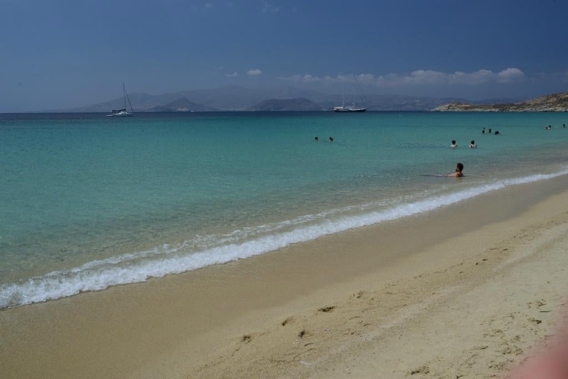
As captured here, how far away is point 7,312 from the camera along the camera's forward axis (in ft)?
19.2

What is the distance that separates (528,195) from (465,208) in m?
3.36

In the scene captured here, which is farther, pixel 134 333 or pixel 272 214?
pixel 272 214

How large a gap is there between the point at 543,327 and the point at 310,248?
15.0ft

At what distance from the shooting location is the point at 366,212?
37.0 feet

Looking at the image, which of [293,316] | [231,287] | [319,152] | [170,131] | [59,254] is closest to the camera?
[293,316]

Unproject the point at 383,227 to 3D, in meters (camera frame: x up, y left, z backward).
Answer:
(-0.88, -2.32, -9.92)

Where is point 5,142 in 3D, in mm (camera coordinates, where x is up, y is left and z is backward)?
(4198, 24816, -37750)

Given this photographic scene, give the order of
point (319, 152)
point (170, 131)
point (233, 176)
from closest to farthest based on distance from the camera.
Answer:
point (233, 176) → point (319, 152) → point (170, 131)

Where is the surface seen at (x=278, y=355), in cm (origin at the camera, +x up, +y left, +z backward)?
(-176, 6, -449)

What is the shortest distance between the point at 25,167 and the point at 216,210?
1451 cm

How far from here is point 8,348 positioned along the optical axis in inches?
194

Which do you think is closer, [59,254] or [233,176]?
[59,254]

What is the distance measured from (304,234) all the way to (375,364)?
17.2 ft

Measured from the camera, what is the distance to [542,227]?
924cm

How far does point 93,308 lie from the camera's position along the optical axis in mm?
5965

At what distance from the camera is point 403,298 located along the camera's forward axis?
5770mm

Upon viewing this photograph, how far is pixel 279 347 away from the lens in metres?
4.70

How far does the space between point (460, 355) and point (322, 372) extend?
1313mm

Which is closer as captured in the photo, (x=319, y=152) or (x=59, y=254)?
(x=59, y=254)

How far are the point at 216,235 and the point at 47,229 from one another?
403 centimetres

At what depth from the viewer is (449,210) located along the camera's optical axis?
38.3 feet

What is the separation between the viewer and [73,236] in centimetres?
930
